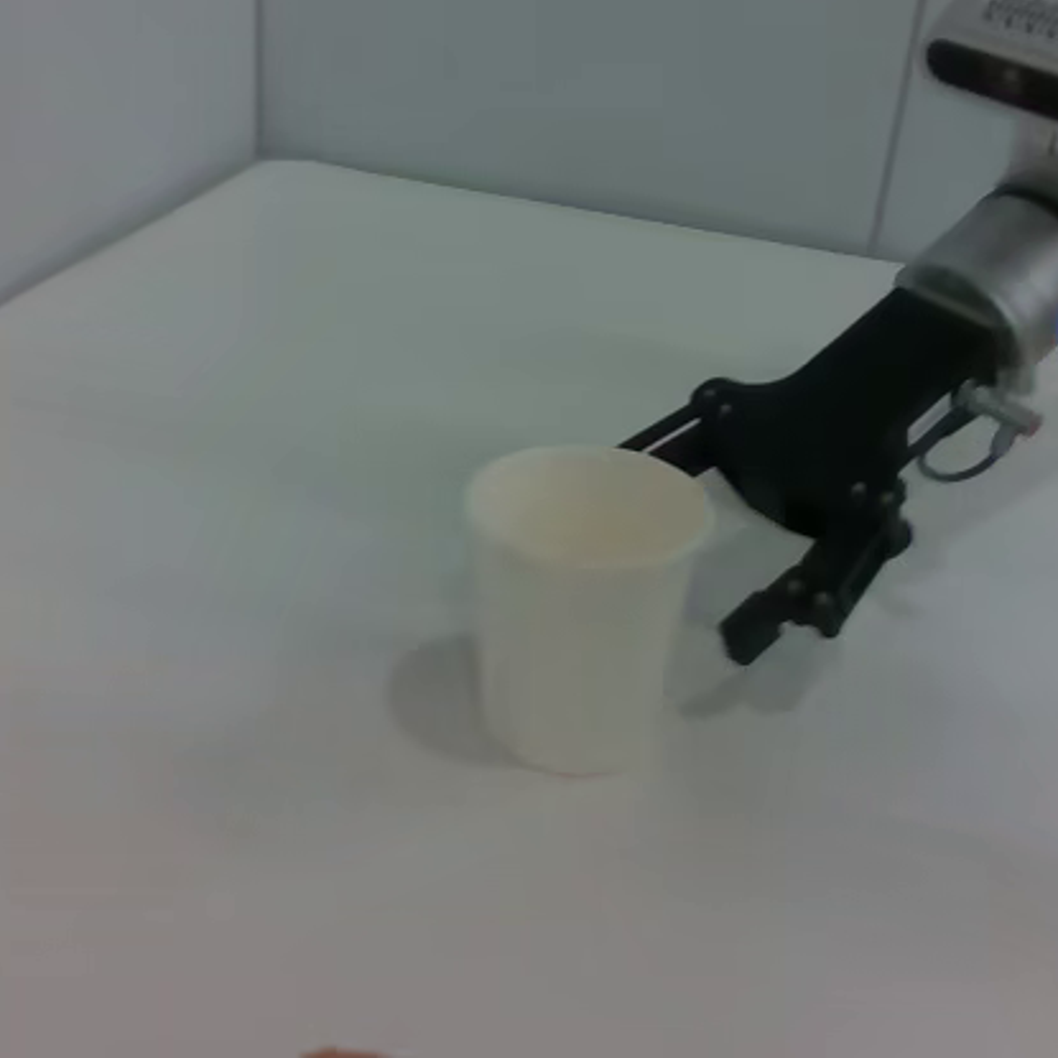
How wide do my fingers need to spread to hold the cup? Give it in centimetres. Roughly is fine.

roughly 6 centimeters

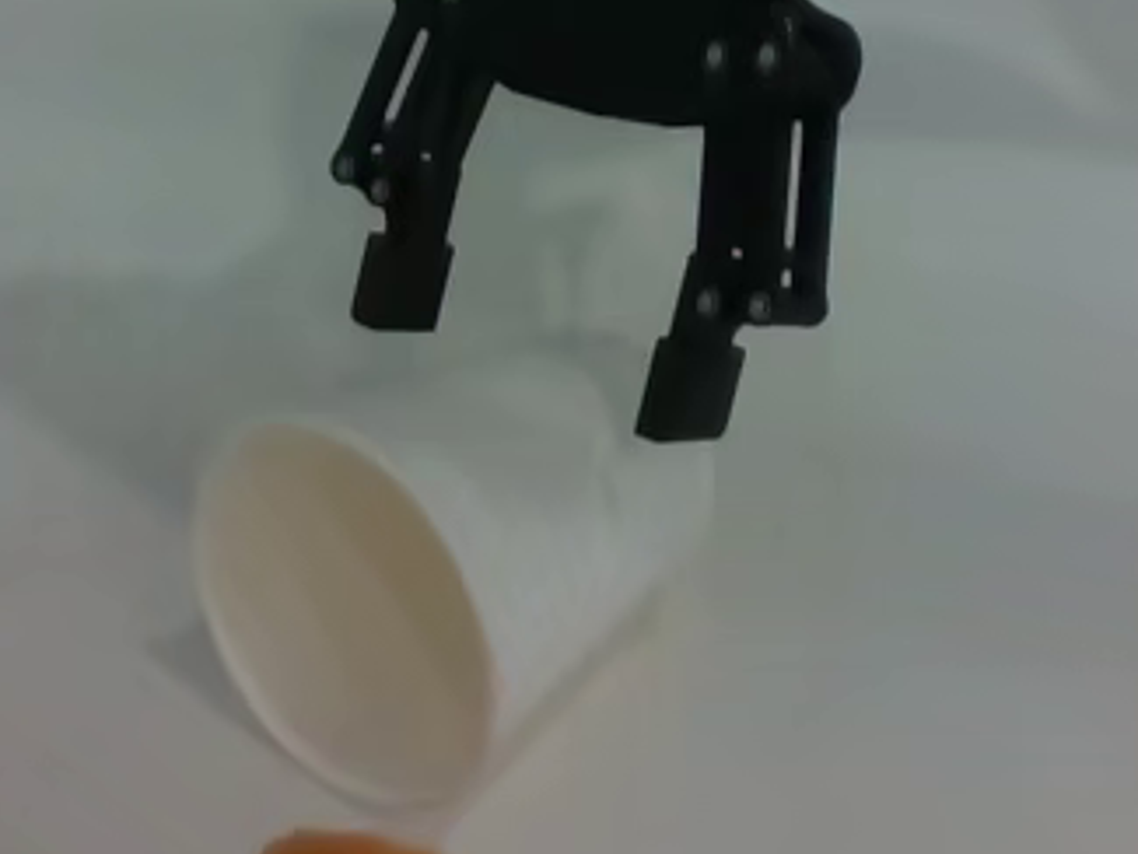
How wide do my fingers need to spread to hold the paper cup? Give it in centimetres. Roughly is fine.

roughly 9 centimeters

